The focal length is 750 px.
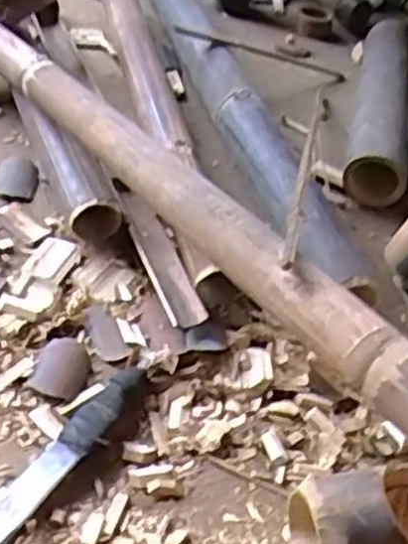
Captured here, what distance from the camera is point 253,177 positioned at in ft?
2.73

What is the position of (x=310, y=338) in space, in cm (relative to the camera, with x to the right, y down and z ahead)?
(7.5, 4.7, 54.0)

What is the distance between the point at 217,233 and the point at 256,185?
0.717 feet

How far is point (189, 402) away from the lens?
0.68 metres

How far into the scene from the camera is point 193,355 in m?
0.70

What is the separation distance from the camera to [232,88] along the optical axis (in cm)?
92.1

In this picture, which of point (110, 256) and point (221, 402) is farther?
point (110, 256)

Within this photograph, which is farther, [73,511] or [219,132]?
[219,132]

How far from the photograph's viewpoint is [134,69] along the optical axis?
989 millimetres

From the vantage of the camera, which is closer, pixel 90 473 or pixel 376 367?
pixel 376 367

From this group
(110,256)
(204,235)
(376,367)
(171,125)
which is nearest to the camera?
(376,367)

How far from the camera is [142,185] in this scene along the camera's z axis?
0.69 metres

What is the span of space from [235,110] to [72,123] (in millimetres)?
227

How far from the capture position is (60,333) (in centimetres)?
71.3

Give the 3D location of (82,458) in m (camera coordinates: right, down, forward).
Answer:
(-0.101, 0.155, 0.612)

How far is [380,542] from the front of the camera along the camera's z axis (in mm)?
465

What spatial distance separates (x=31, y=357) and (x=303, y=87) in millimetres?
582

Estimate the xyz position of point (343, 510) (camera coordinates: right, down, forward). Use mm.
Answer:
(87, 148, 464)

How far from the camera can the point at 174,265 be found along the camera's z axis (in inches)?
30.25

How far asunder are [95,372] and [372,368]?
0.28 m

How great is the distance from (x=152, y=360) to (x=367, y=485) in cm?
26.4

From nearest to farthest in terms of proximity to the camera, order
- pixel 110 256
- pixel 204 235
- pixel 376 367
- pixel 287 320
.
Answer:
pixel 376 367 < pixel 287 320 < pixel 204 235 < pixel 110 256

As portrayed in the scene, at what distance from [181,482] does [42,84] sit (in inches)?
17.88
